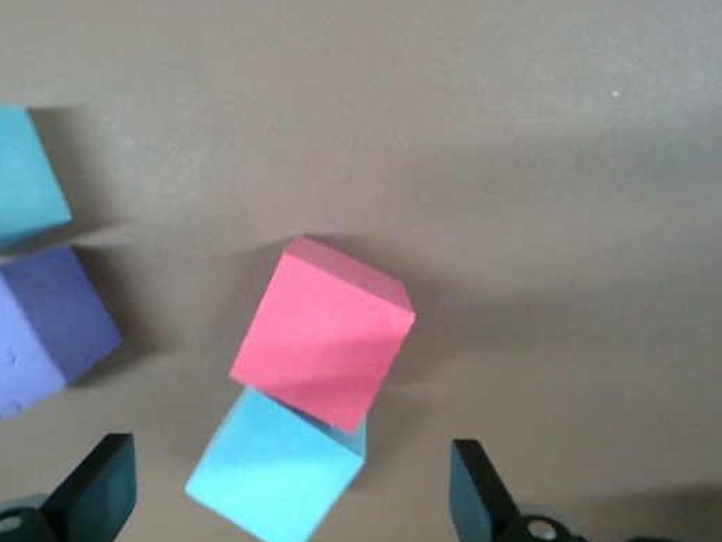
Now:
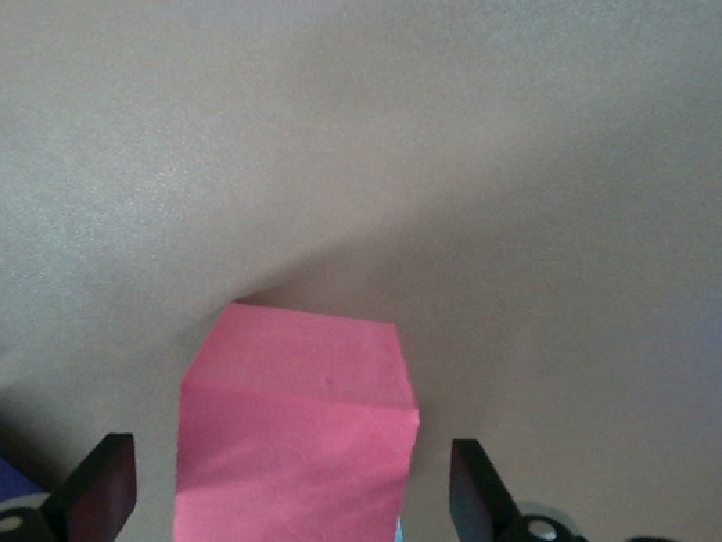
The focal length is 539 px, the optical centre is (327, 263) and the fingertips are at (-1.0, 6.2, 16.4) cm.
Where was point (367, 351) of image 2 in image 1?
[386, 284]
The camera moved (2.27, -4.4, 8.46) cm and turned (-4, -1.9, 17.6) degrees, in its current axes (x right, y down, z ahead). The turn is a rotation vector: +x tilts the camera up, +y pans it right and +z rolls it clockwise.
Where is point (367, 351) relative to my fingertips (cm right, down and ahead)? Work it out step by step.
In image 1: (386, 284)
Lens distortion: small
Corrected for the turn = (386, 284) rotated by (4, 1.9, -17.6) degrees = (402, 225)
Disparity in y = 225 - 351 = -126 px
Pixels from centre = 225 - 263 = -38 px
Depth = (focal length × move down - pixels from centre × move ahead) / disparity = (539 × (-4.4) - (-38) × 8.46) / (-126) = (-2371.6 - (-321.48)) / (-126) = -2050.12 / (-126) = 16.3 cm
Right of the camera = (x - centre x) × depth / focal length = (367 - 327) × 16.3 / 539 = 1.2 cm
Down from the camera = (y - centre y) × depth / focal length = (351 - 263) × 16.3 / 539 = 2.7 cm
Offset = (right, down, depth) - fingertips = (1.2, 2.7, 16.3) - (-1.0, 6.2, 16.4) = (2.2, -3.5, -0.1) cm
Is that point where the fingertips would close? no
